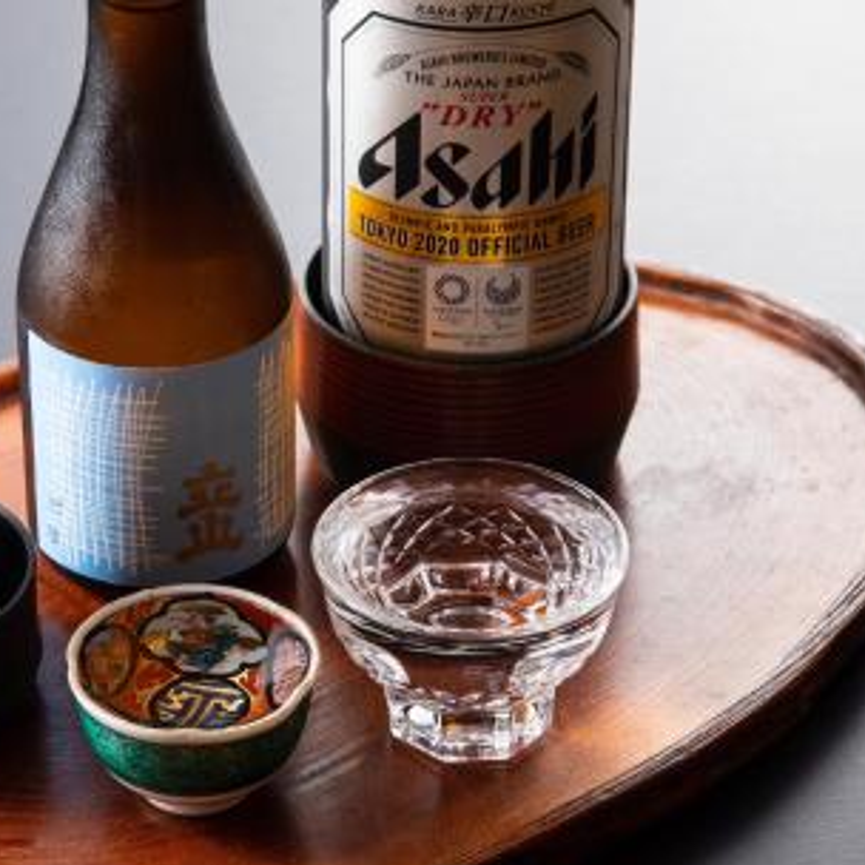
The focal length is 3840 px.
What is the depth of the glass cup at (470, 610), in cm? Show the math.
Edge pixels: (311, 561), (630, 561)
Actual size ≈ 7.2 cm
Size in the image = 630 - 311 = 319 px
Distance = focal length * actual size / size in the image = 3840 * 7.2 / 319 = 86.7 cm
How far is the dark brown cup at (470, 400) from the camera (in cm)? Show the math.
Edge pixels: (299, 367), (639, 367)
Actual size ≈ 8.0 cm
Size in the image = 639 - 299 = 340 px
Distance = focal length * actual size / size in the image = 3840 * 8.0 / 340 = 90.4 cm
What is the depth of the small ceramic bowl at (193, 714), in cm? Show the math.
Edge pixels: (66, 668), (321, 668)
Actual size ≈ 5.5 cm
Size in the image = 321 - 66 = 255 px
Distance = focal length * actual size / size in the image = 3840 * 5.5 / 255 = 82.8 cm
